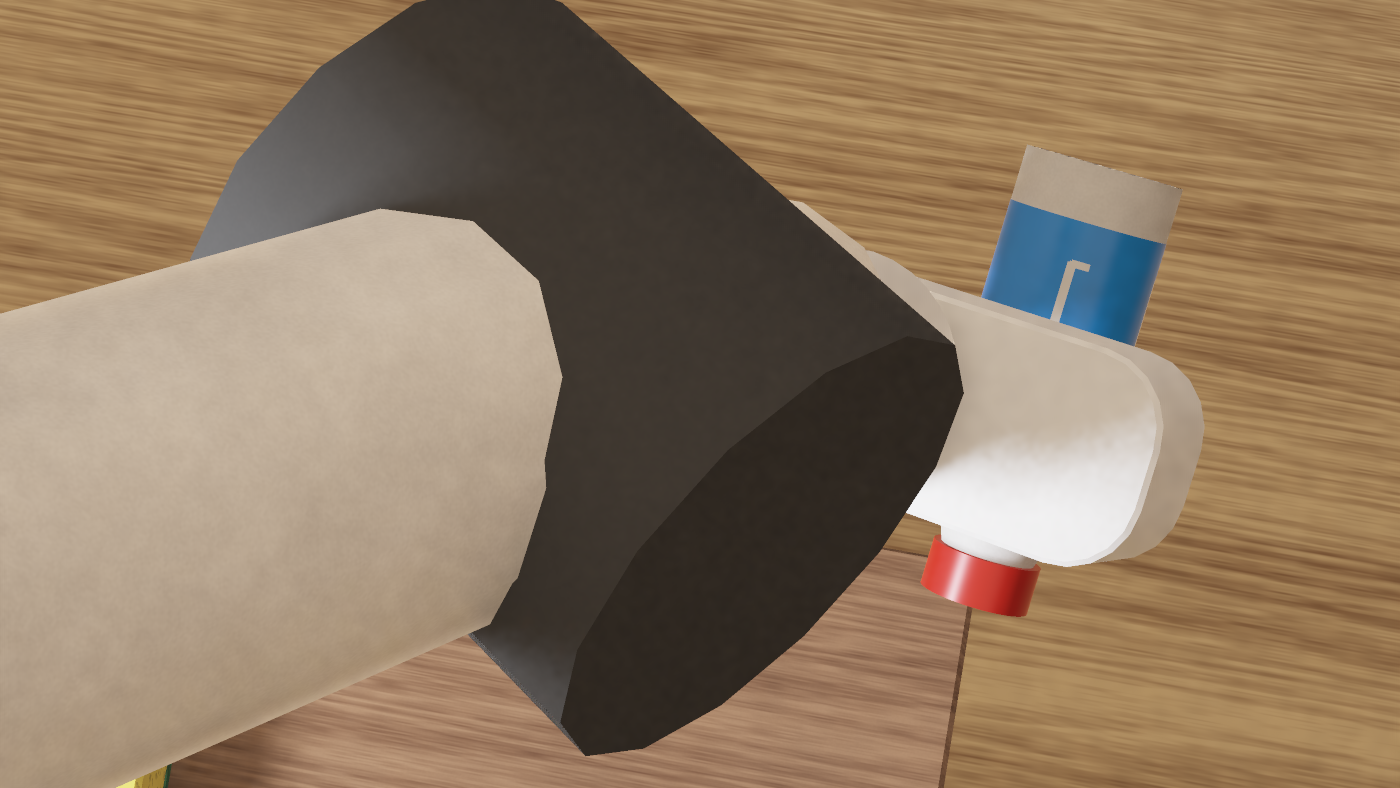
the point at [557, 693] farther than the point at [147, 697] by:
63 mm
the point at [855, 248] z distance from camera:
540 mm
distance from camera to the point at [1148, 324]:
1982 mm
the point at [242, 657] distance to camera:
402 mm
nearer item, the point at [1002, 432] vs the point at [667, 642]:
the point at [667, 642]
